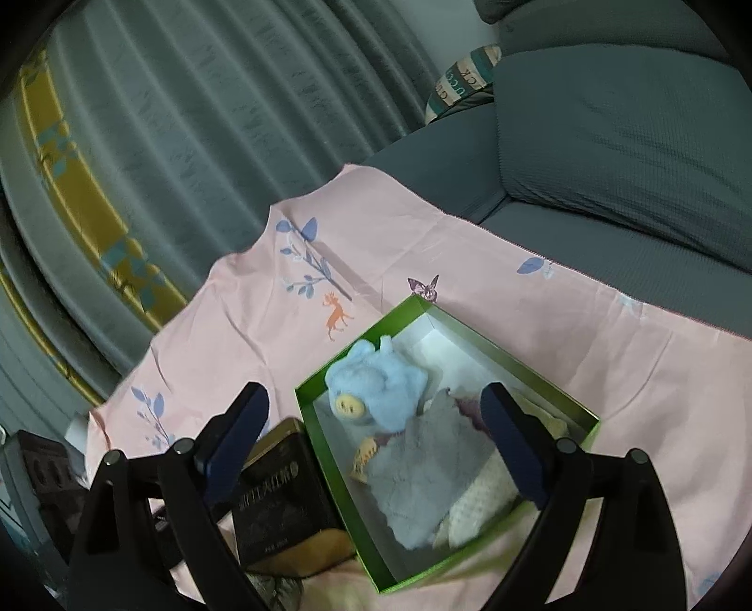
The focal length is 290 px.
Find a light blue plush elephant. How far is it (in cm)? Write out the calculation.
Location: (376, 390)
Endpoints: (343, 423), (404, 356)
Span in the image = √((404 - 343)² + (423 - 356)²) = 91 px
Real span ≈ 9.7 cm
Depth = focal length × real span / span in the image = 290 × 9.7 / 91 = 30.9 cm
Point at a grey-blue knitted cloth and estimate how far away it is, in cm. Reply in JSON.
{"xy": [418, 474], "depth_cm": 18.9}
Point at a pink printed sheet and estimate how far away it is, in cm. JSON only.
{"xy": [399, 225], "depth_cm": 50.6}
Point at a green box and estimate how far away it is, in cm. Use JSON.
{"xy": [467, 333], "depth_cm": 28.6}
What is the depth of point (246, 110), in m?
0.716
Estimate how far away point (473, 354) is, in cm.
31.9
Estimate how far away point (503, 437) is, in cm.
8.7
